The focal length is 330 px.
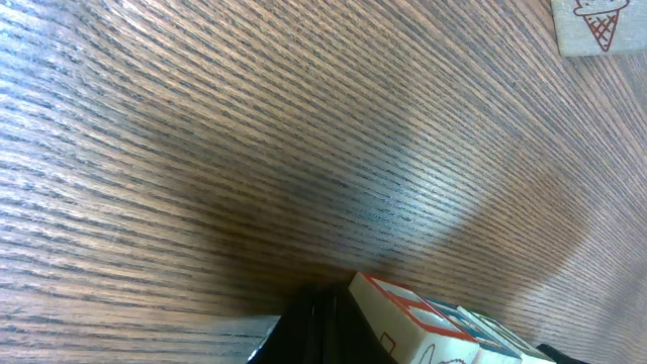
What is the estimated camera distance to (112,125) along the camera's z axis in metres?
0.064

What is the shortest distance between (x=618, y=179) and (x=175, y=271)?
217mm

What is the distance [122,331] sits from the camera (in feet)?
0.248

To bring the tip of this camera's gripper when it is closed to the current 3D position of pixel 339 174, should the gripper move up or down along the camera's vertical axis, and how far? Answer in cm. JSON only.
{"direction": "up", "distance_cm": 3.6}

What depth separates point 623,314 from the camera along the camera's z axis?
241 millimetres

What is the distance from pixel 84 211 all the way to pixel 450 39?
10.3 cm

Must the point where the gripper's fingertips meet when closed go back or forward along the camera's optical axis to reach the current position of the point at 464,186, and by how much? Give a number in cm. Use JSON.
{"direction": "forward", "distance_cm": 2.2}

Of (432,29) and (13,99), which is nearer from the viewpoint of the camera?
(13,99)

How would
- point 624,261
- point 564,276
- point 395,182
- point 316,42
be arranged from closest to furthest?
point 316,42 → point 395,182 → point 564,276 → point 624,261

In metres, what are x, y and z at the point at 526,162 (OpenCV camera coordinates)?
(0.080, -0.008, 0.131)

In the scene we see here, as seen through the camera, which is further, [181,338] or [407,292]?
[407,292]

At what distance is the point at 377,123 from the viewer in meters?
0.092

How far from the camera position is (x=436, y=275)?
4.86 inches

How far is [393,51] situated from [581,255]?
0.171 m

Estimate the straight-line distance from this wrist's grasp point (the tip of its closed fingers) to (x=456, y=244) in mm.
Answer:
59

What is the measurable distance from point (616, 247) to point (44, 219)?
0.891 feet

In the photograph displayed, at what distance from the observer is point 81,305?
0.070 m

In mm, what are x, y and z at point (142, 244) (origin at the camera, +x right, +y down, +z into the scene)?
(-41, 14, 72)

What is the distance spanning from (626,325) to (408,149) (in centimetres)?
28.2

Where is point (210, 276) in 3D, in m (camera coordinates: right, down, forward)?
(-0.029, 0.023, 0.082)

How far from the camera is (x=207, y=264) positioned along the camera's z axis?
81 millimetres

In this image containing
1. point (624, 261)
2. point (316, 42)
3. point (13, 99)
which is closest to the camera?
point (13, 99)

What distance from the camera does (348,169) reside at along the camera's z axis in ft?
0.302

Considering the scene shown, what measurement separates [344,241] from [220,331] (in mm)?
42

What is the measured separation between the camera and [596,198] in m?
0.169

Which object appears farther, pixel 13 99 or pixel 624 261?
pixel 624 261

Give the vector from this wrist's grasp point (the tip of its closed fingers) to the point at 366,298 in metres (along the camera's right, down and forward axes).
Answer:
(0.013, 0.000, 0.001)
